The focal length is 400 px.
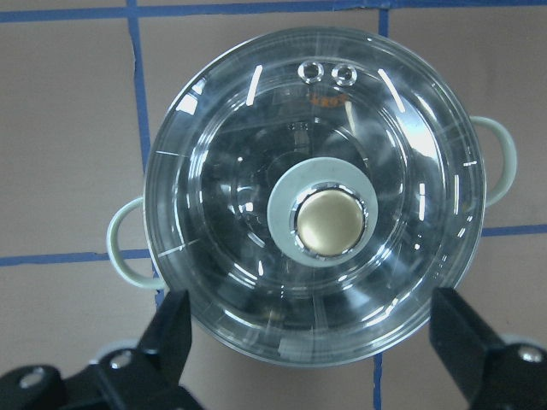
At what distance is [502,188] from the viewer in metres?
0.310

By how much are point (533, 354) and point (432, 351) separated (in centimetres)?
39.0

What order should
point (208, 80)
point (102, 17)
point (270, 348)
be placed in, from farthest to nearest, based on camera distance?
1. point (102, 17)
2. point (270, 348)
3. point (208, 80)

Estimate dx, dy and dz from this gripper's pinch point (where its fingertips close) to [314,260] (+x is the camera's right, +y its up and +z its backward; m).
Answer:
(0.009, 0.005, -0.074)

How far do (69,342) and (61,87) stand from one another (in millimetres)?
266

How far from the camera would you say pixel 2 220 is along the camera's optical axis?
40.2 cm

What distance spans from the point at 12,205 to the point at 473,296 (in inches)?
19.43

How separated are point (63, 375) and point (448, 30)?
1.760ft

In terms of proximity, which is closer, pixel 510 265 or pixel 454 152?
pixel 454 152

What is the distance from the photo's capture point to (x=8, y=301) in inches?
16.43

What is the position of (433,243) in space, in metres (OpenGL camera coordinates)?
(0.115, -0.030, -0.301)

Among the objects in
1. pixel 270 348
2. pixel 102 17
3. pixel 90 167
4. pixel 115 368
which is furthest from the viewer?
pixel 90 167

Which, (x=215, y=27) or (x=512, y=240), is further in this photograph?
(x=512, y=240)

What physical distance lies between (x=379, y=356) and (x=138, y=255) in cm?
28.7

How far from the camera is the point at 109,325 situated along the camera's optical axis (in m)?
0.428

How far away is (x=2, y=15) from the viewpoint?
14.41 inches

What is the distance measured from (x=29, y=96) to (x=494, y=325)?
54.1 centimetres

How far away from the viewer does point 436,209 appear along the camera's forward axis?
0.975ft

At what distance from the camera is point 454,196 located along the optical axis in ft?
0.949

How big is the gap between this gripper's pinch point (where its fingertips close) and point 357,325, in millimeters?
163

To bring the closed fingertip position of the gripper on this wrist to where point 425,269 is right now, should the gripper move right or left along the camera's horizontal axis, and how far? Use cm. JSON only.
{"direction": "right", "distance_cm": 9.8}

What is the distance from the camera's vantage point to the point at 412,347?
44.8cm

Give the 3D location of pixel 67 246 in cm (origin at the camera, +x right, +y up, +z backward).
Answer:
(-21.8, -4.4, -41.0)

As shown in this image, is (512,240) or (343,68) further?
(512,240)

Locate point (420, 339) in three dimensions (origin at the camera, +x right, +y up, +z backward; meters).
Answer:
(0.156, -0.152, -0.446)

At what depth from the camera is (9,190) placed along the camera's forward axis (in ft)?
1.302

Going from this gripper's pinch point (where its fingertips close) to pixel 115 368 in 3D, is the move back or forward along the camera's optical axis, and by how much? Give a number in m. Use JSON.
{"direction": "back", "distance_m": 0.063}
